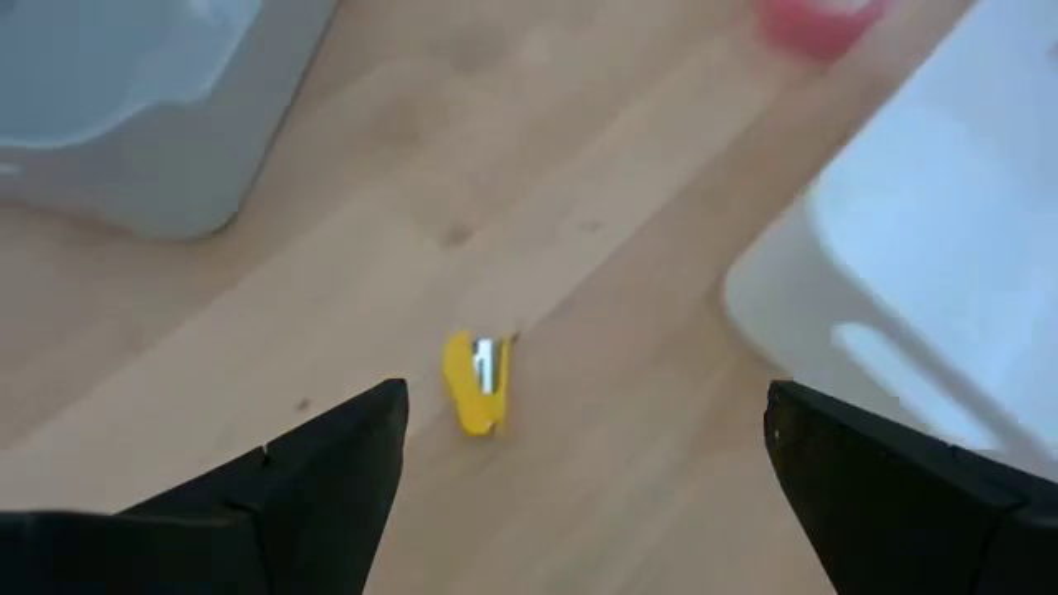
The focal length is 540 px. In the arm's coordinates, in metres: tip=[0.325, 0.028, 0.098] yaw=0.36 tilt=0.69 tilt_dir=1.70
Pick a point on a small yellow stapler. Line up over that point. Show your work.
Small yellow stapler: pixel (476, 384)
Spot straight below the gripper: (510, 436)
Gap right in the image: about -0.015 m
Gap up in the image: about 0.017 m
Image right, in the arm's axes = (cos(yaw), sin(yaw)) = (cos(0.36), sin(0.36)) = (0.936, 0.352)
Image up, in the arm's axes = (-sin(yaw), cos(yaw)) = (-0.352, 0.936)
Move = gap right * image right + gap up * image up = -0.015 * (0.936, 0.352) + 0.017 * (-0.352, 0.936) = (-0.020, 0.011) m
New position = tip + move = (0.325, 0.028) + (-0.020, 0.011) = (0.305, 0.039) m
Length of the move = sqrt((-0.020)^2 + 0.011^2) = 0.023 m
Lined up already (within 0.02 m)? 0.023 >= 0.02, so no
